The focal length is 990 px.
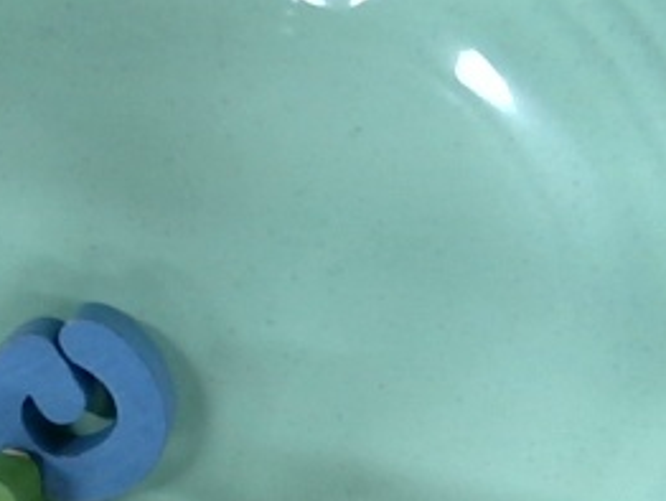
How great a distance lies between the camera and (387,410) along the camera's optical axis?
16.0cm

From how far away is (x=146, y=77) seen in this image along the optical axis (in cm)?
14.9

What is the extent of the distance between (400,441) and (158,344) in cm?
4.3

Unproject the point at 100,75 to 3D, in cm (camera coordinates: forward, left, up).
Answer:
(14.9, 3.5, 2.6)

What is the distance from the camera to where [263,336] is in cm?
15.8

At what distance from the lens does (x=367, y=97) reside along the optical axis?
149mm

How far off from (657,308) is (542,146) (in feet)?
0.103

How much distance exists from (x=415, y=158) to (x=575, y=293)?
3.3 cm

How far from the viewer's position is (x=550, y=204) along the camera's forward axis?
0.152 metres

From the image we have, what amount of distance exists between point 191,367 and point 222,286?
0.58 inches

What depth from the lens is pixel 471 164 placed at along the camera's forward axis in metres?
0.151

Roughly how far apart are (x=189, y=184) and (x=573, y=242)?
0.060 metres

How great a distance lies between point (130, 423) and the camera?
154 millimetres

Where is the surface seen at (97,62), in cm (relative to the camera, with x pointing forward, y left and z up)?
(14.9, 3.5, 2.8)

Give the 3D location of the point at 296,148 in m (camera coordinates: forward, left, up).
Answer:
(0.151, 0.006, 0.015)

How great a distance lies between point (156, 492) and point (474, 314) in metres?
0.061

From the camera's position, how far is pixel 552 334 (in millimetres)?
156

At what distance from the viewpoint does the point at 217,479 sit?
16.3 centimetres
